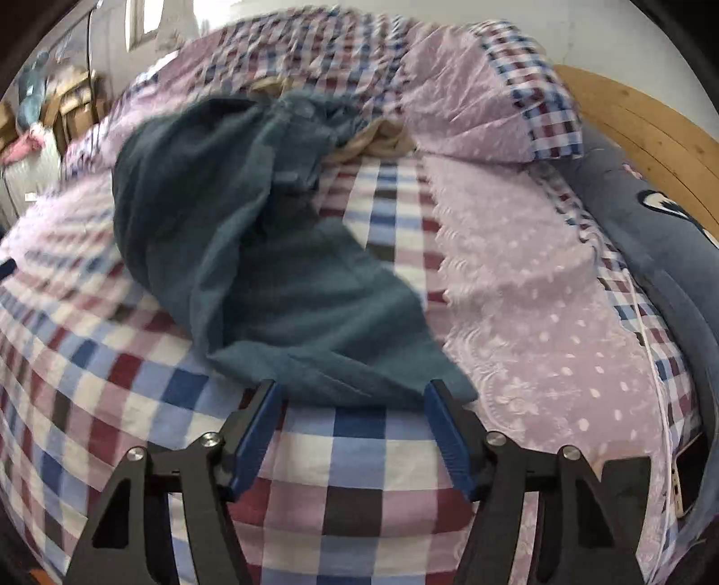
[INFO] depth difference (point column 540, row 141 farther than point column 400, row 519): 26.2 centimetres.
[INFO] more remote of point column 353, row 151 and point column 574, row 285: Point column 353, row 151.
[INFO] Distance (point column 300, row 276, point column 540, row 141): 51.5 centimetres.
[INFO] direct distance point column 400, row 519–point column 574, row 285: 27.0 centimetres.
